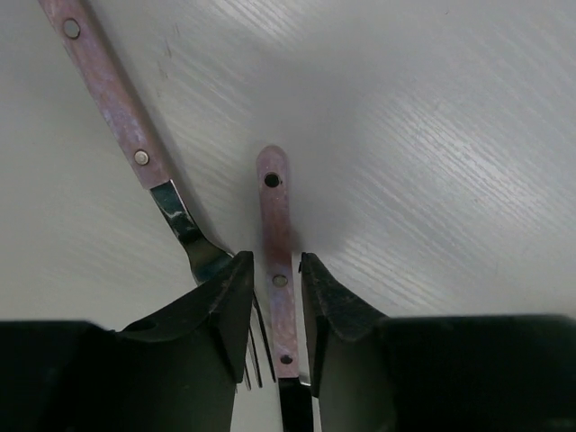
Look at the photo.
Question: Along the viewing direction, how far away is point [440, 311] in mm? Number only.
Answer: 167

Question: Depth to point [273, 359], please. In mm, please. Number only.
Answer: 181

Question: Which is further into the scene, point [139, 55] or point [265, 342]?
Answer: point [265, 342]

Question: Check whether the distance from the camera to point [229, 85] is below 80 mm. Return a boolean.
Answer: false

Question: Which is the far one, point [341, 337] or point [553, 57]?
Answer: point [553, 57]

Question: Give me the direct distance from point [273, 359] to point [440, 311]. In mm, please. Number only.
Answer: 86

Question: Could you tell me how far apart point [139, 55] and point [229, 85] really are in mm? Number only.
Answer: 33

